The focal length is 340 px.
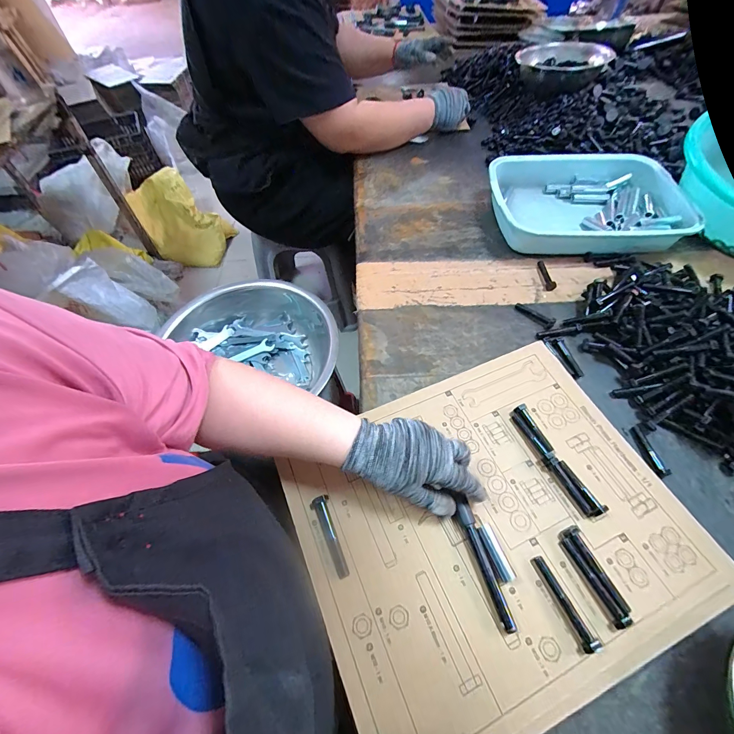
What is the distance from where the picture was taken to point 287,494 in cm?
36.7

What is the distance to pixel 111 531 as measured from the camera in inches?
6.00

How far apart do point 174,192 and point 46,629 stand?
7.656 feet

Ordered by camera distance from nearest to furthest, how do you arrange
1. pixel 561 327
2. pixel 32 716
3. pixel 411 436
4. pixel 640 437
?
pixel 32 716 < pixel 411 436 < pixel 640 437 < pixel 561 327

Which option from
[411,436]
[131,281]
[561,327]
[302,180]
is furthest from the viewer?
[131,281]

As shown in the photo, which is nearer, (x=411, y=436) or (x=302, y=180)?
(x=411, y=436)

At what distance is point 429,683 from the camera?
28.7 cm

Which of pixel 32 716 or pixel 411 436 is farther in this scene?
pixel 411 436

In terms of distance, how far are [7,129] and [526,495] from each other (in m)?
1.83

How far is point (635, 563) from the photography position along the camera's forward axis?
1.095ft

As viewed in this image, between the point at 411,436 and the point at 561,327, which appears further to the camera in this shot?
the point at 561,327

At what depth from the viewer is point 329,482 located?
0.38 metres

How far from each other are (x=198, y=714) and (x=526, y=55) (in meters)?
1.27

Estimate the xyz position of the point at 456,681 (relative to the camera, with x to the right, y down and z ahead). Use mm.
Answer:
(74, 263, 287)

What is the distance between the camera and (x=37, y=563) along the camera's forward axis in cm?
13.0

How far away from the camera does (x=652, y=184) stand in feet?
2.13

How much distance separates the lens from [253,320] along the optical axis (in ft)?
2.57

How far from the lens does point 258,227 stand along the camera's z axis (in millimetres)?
976

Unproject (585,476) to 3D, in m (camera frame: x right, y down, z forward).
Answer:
(0.241, 0.121, 0.379)

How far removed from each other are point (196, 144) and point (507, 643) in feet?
4.22

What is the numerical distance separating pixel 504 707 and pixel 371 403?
0.993ft

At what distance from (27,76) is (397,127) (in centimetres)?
149.2

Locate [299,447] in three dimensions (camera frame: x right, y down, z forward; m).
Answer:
(-0.063, 0.075, 0.321)
